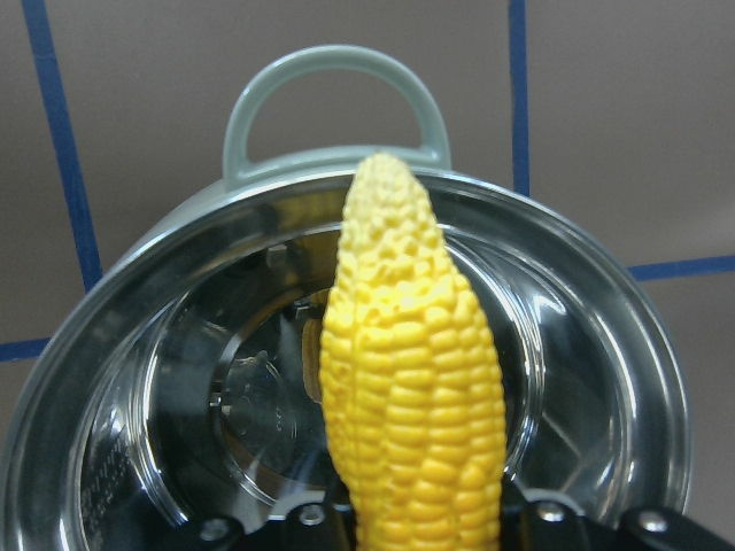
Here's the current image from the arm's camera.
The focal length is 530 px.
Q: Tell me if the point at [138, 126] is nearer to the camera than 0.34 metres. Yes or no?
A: yes
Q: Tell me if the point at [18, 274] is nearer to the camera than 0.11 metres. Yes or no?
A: no
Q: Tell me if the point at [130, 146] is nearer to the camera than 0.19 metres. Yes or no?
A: no
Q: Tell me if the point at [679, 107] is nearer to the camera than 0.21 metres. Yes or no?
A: no
